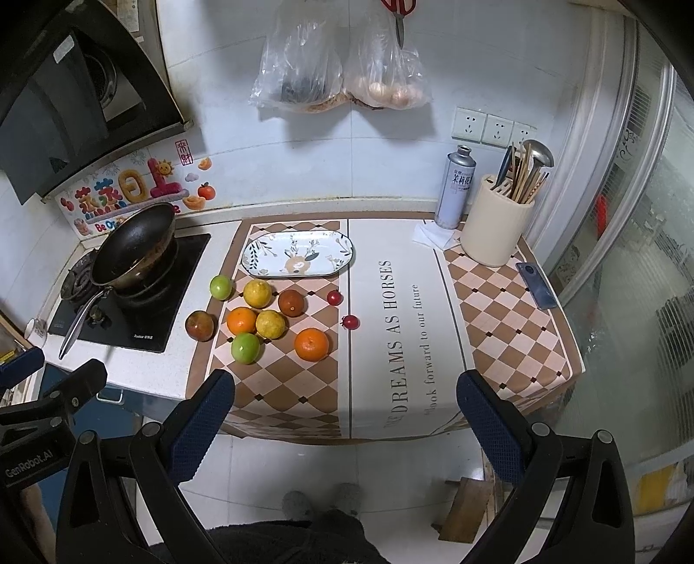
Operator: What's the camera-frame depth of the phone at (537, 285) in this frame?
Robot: 57.9 cm.
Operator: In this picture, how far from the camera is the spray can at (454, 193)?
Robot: 62.9 cm.
